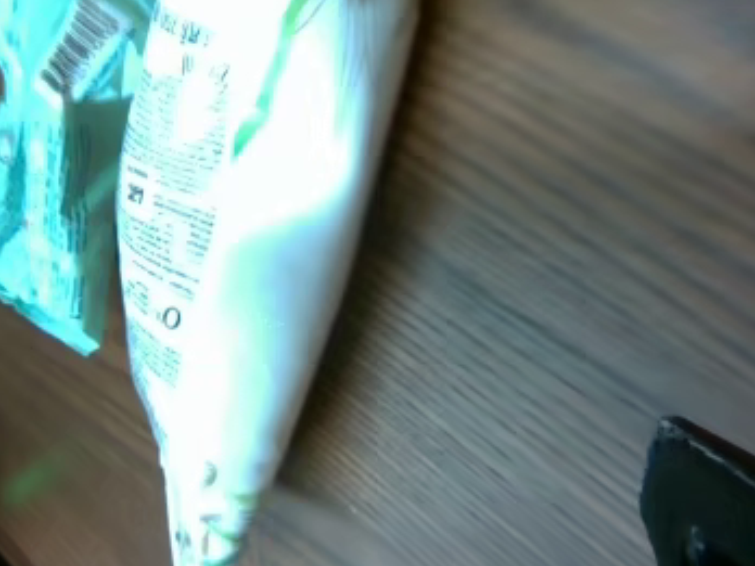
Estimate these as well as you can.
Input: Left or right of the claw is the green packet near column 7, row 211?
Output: left
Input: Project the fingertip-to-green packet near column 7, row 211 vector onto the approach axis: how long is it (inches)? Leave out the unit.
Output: 4.8
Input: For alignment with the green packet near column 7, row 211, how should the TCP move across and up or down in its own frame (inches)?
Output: 3.6 to the left; 0.9 down
